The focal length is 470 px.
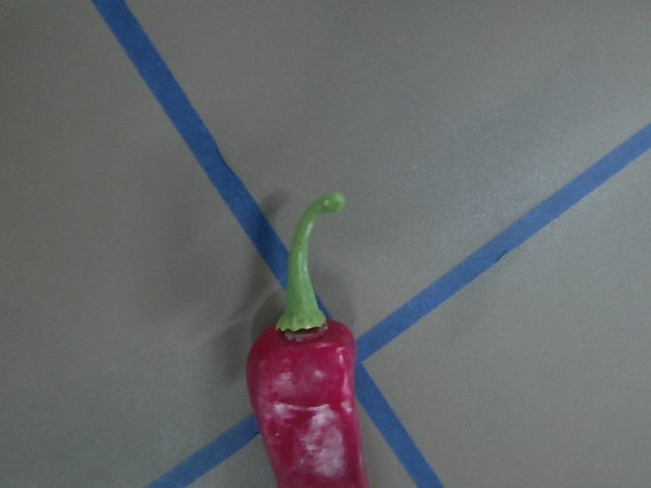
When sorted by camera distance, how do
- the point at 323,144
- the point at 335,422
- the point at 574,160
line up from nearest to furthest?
the point at 335,422 → the point at 323,144 → the point at 574,160

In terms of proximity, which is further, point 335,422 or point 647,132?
point 647,132

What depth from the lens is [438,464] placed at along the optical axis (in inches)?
8.31

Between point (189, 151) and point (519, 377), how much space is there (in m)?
0.173

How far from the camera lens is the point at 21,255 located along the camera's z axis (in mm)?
173

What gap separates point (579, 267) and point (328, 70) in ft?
0.468

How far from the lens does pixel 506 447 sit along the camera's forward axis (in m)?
0.217

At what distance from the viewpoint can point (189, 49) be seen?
177 millimetres

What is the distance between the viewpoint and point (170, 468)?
0.189 m

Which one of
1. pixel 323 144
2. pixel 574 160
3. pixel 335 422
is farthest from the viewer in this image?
pixel 574 160

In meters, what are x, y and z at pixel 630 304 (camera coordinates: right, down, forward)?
(0.144, 0.028, 0.222)

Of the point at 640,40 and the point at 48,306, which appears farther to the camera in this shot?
the point at 640,40

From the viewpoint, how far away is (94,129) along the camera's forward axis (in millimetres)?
174

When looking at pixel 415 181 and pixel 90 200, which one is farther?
pixel 415 181

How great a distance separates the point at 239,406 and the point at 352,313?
59 mm

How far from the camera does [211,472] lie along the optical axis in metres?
0.192

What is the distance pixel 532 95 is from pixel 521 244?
6.5cm

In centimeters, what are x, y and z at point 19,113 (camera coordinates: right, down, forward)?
(-11.0, -4.8, 16.9)

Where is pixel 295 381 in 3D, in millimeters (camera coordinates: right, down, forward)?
(-10, 47, 162)

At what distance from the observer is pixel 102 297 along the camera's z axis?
17.9 centimetres

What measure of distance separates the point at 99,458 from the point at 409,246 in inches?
5.89

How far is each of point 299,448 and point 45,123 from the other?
14.8cm

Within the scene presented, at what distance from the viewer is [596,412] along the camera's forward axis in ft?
0.735
